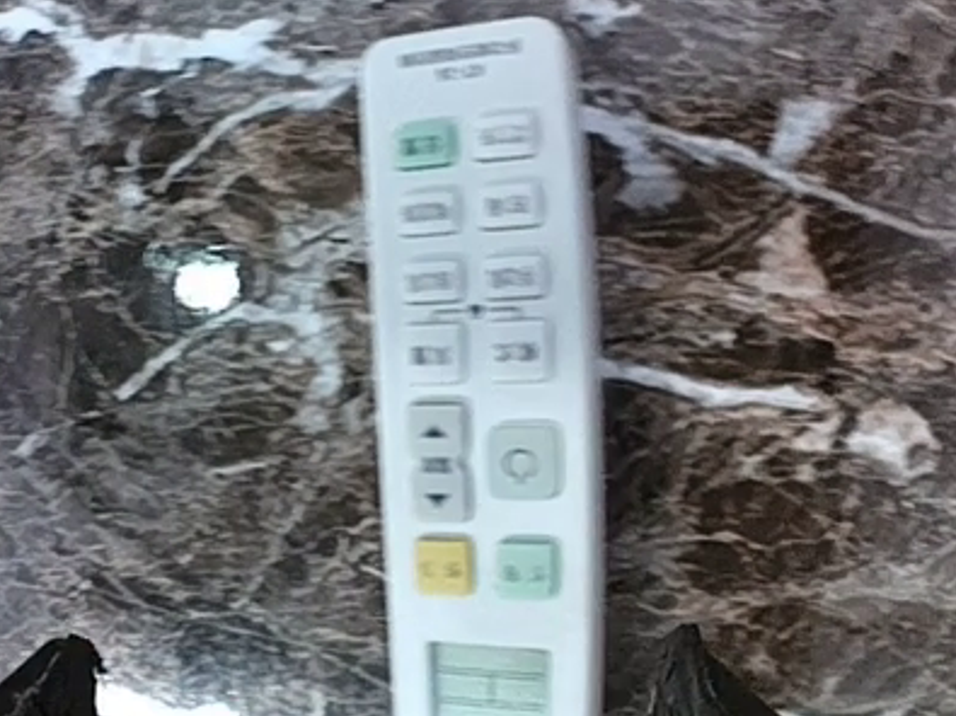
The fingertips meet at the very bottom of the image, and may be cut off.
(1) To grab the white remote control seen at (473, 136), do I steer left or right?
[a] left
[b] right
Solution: [b] right
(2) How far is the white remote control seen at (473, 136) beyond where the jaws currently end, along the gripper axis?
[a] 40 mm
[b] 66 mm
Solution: [b] 66 mm
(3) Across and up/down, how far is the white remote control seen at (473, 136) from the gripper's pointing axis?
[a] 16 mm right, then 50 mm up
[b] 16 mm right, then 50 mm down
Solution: [a] 16 mm right, then 50 mm up
